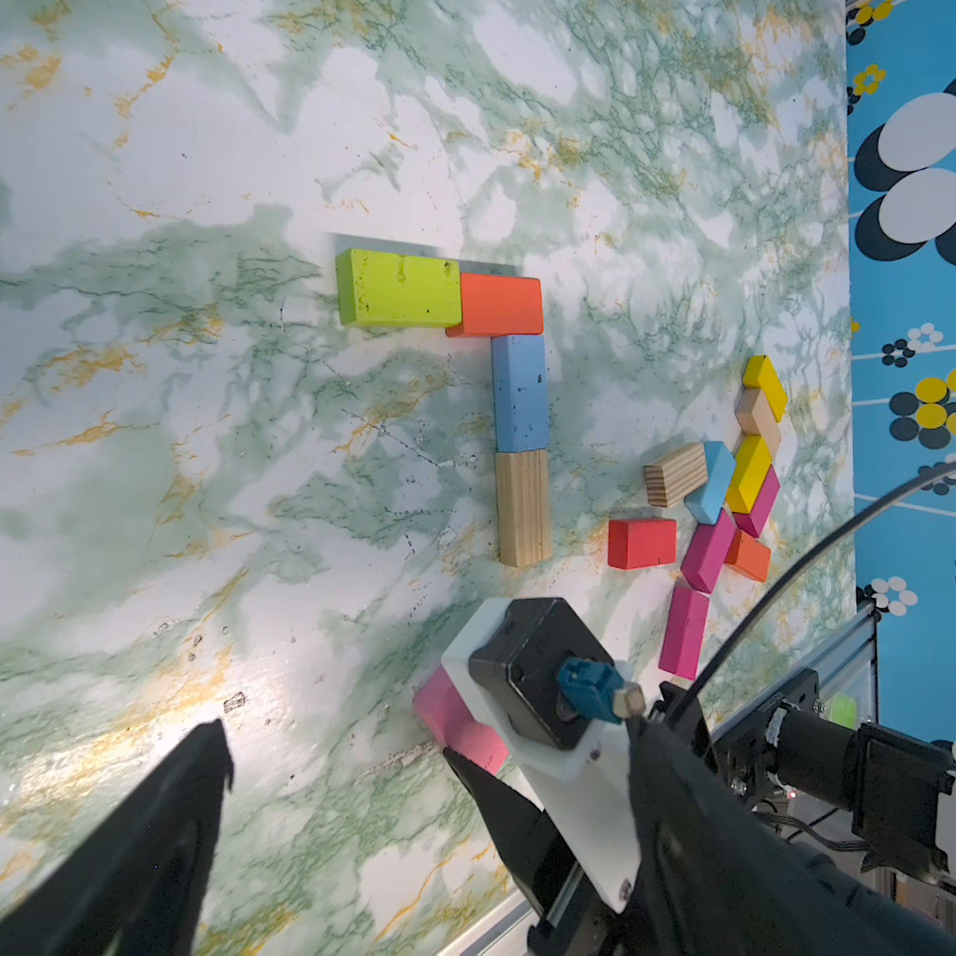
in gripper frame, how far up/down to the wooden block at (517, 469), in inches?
2.1in down
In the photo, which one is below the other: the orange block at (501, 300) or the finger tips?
the finger tips
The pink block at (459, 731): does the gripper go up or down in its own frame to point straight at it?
down
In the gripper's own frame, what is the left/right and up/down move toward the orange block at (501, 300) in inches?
1.8in to the right; 1.0in up
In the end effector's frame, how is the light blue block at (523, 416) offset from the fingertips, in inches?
2.3in to the right; 1.2in down; 8.2in forward
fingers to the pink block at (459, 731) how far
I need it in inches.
7.5in
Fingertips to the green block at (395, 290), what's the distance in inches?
7.5in
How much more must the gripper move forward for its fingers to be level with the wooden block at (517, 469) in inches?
7.7in
